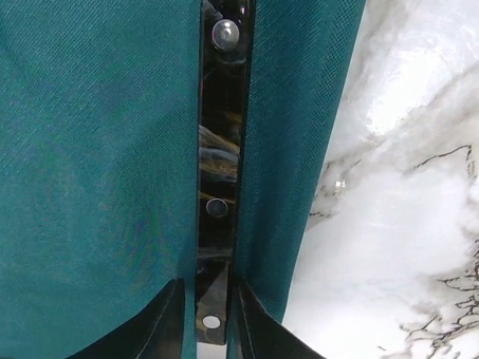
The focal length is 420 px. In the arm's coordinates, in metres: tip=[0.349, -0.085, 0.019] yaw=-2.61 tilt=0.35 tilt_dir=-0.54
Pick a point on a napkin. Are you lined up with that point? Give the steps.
Napkin: pixel (43, 169)
Going straight down, the gripper lands at: (208, 289)
Error right in the image ≈ -0.053 m
Error up in the image ≈ 0.044 m
Image right, in the arm's axes = (cos(yaw), sin(yaw)) = (cos(-2.61), sin(-2.61)) = (-0.862, -0.507)
Image up, in the arm's axes = (-sin(yaw), cos(yaw)) = (0.507, -0.862)
Move = error right * image right + error up * image up = -0.053 * (-0.862, -0.507) + 0.044 * (0.507, -0.862) = (0.068, -0.011) m
New position = tip + move = (0.349, -0.085) + (0.068, -0.011) = (0.417, -0.096) m
Length of the move = sqrt(0.068^2 + (-0.011)^2) = 0.069 m
Lined up (within 0.02 m)? 0.069 >= 0.02, so no
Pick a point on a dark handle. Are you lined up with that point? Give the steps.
Dark handle: pixel (223, 137)
Going straight down, the gripper lands at: (208, 289)
Error right in the image ≈ 0.008 m
Error up in the image ≈ 0.060 m
Image right, in the arm's axes = (cos(yaw), sin(yaw)) = (cos(-2.61), sin(-2.61)) = (-0.862, -0.507)
Image up, in the arm's axes = (-sin(yaw), cos(yaw)) = (0.507, -0.862)
Move = error right * image right + error up * image up = 0.008 * (-0.862, -0.507) + 0.060 * (0.507, -0.862) = (0.024, -0.056) m
New position = tip + move = (0.349, -0.085) + (0.024, -0.056) = (0.373, -0.141) m
Length of the move = sqrt(0.024^2 + (-0.056)^2) = 0.061 m
Lined up (within 0.02 m)? 0.061 >= 0.02, so no
